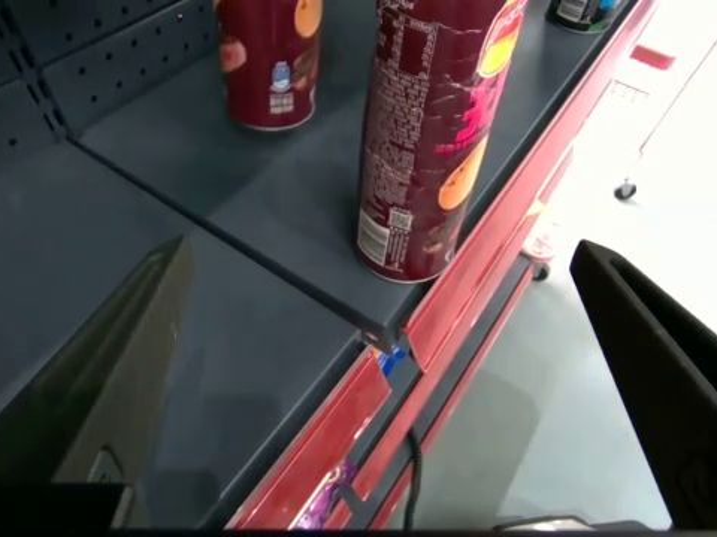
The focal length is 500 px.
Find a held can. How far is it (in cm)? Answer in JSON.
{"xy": [266, 61], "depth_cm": 30.1}
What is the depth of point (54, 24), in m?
0.335
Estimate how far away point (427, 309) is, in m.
0.305
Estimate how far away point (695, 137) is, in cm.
170.4
